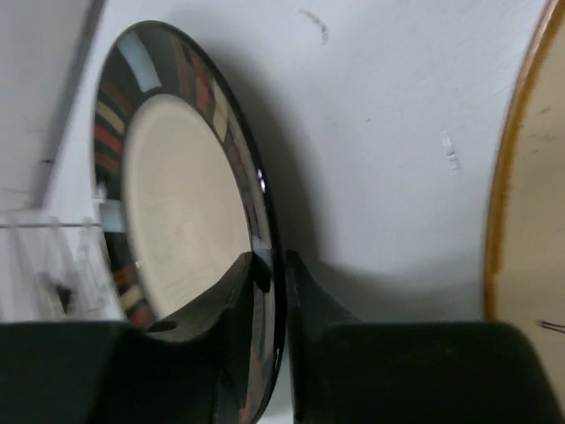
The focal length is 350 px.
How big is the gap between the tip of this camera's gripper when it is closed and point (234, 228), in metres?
0.03

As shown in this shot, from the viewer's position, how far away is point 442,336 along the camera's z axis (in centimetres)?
3.2

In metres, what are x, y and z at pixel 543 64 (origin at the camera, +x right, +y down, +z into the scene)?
(0.058, -0.034, 0.078)

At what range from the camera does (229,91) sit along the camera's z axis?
0.14 meters

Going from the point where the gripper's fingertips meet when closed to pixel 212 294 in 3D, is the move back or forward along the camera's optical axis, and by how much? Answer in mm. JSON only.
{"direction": "back", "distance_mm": 54}

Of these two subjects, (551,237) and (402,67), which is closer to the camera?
(551,237)

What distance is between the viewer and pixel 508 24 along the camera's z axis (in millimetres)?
82

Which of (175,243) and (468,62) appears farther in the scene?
(175,243)

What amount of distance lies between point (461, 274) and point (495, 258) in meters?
0.01

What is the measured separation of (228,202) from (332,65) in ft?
0.25

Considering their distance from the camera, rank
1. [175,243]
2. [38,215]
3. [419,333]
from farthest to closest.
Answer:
1. [38,215]
2. [175,243]
3. [419,333]

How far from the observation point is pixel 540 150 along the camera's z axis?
3.18 inches

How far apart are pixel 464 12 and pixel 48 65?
43.9cm

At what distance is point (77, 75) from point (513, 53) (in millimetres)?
465

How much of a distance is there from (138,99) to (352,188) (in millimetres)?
144

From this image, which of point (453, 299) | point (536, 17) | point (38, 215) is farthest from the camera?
point (38, 215)

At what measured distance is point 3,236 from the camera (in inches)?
28.09

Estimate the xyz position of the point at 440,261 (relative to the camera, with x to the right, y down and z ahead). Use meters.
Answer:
(0.047, 0.014, 0.104)

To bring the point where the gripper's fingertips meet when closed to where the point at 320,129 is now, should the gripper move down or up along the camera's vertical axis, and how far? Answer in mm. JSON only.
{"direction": "up", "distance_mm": 52}

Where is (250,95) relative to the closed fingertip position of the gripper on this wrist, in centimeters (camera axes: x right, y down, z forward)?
(-1.1, -7.4, 1.3)

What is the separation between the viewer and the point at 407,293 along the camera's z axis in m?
0.12

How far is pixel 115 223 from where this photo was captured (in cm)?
26.2

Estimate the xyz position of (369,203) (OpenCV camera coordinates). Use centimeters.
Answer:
(2.9, -0.4, 12.1)

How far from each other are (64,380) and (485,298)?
0.326ft

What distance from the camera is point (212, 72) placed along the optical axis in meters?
0.14

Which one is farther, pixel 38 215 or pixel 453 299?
pixel 38 215

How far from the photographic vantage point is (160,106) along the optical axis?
7.45 inches
